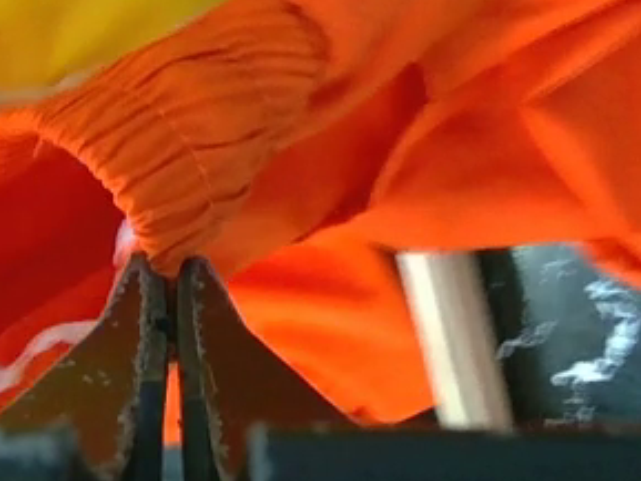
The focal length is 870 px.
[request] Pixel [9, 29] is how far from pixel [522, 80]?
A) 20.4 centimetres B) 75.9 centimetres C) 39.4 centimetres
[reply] A
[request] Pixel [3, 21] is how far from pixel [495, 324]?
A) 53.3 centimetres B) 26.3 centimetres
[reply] B
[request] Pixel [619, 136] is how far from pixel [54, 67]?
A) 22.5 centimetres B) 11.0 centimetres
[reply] A
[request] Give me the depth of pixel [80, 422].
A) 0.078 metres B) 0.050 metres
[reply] A
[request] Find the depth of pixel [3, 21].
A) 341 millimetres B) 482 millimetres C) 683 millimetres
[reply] A
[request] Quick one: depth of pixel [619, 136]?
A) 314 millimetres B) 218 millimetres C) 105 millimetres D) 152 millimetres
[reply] A
